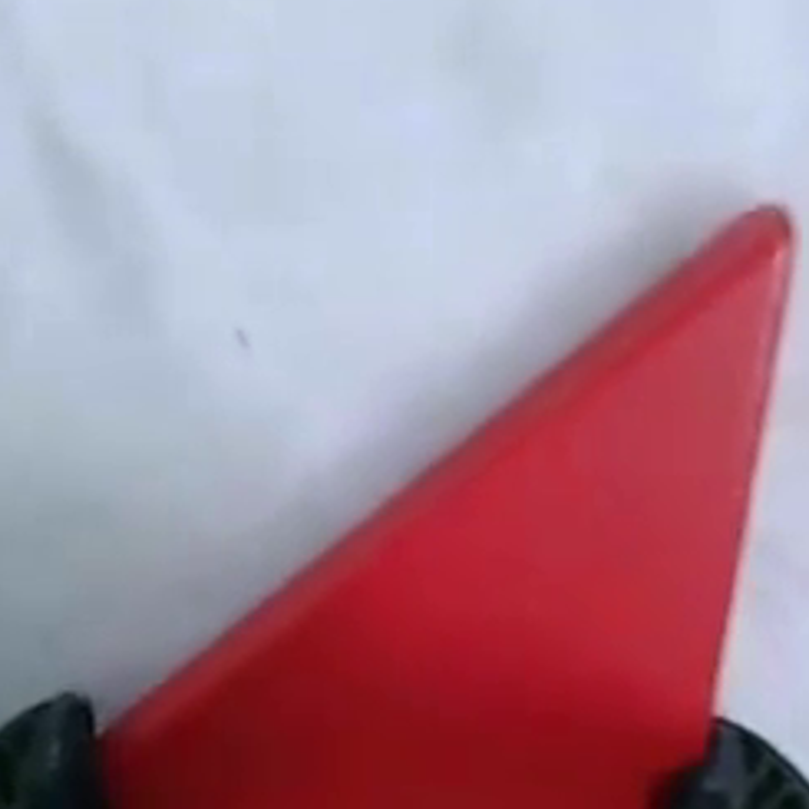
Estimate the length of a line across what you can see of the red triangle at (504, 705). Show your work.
Real span ≈ 4.0 cm
Opposite edges: (205, 653), (706, 741)
Apparent span = √((706 - 205)² + (741 - 653)²) = 509 px
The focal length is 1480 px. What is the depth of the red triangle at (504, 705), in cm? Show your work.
Distance from the camera = focal length × real span / apparent span = 1480 × 4.0 / 509 = 11.6 cm
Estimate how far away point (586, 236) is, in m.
0.10
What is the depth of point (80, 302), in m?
0.11
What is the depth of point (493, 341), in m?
0.11
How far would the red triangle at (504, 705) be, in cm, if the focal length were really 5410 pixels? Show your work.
Distance from the camera = focal length × real span / apparent span = 5410 × 4.0 / 509 = 42.5 cm
